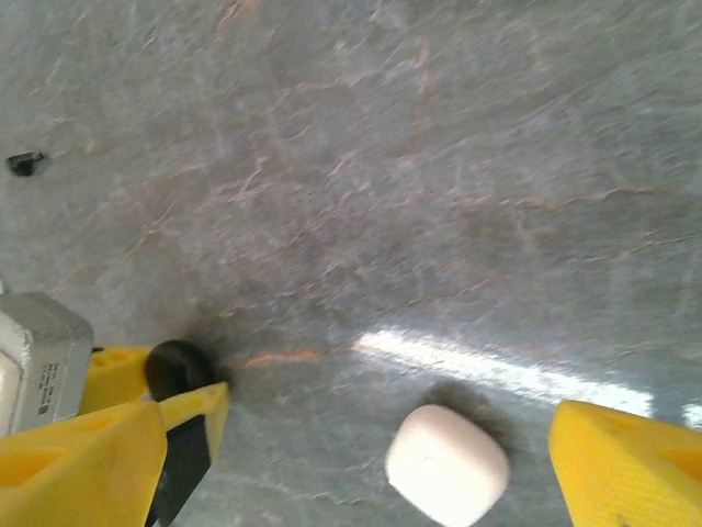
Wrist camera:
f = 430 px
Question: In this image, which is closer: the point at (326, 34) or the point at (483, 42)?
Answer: the point at (483, 42)

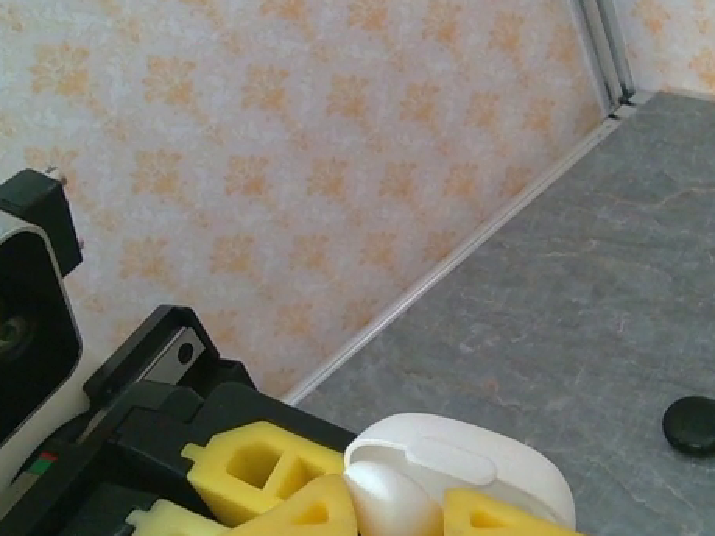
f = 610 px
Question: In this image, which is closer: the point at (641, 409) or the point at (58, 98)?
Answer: the point at (641, 409)

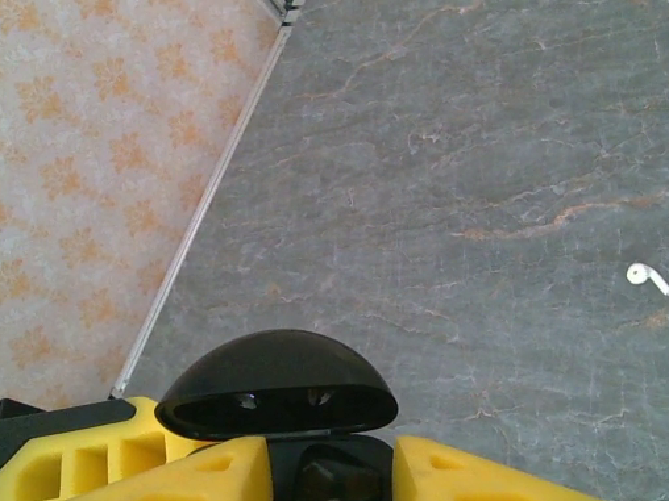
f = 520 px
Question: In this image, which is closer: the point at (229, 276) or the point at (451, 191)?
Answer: the point at (451, 191)

